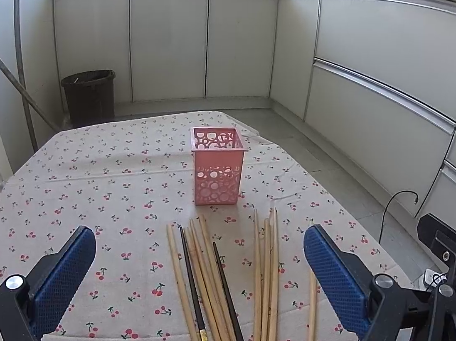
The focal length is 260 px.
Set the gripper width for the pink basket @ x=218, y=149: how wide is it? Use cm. Approx. 6.7 centimetres.
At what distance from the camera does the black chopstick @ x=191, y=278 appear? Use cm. Approx. 27.8 centimetres.
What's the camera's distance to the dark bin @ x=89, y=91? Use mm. Approx. 983 millimetres.
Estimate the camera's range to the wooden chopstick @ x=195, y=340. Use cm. Approx. 20.9 centimetres.
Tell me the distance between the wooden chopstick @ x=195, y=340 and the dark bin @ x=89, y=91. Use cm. Approx. 101.4 centimetres.
